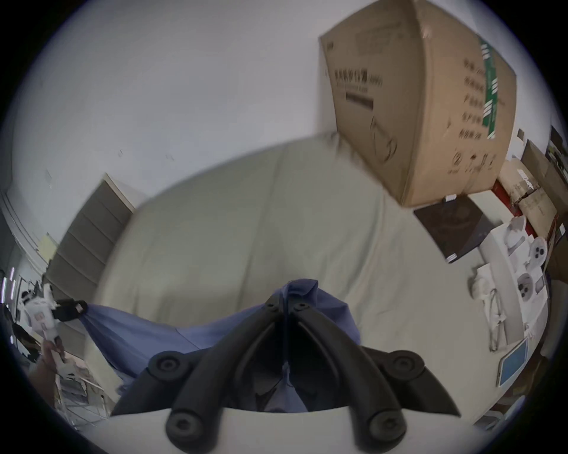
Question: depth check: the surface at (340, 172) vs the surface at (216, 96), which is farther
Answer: the surface at (216, 96)

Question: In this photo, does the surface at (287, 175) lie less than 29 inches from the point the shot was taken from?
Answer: yep

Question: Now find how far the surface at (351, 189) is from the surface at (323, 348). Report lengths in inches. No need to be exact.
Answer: 18 inches

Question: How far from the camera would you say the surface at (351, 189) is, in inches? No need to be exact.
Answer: 17 inches

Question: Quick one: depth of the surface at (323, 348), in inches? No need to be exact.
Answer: 2 inches

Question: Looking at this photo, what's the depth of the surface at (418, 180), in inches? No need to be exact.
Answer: 12 inches

